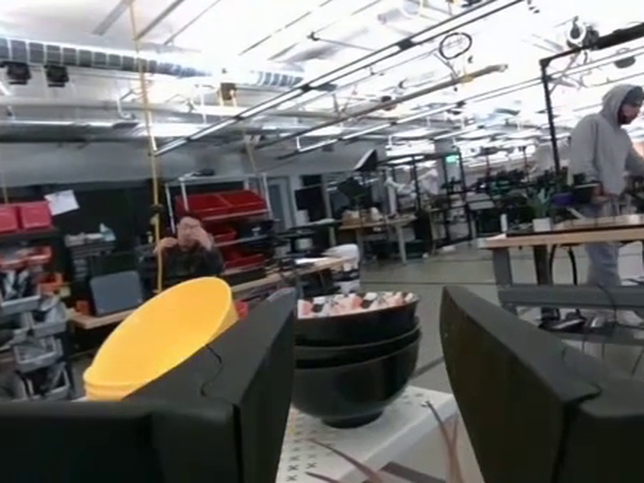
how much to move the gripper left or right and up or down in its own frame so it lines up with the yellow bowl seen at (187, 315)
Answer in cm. Left by 12.1 cm, then down by 15.2 cm
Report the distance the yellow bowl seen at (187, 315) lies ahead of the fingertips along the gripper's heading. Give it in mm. ~244 mm
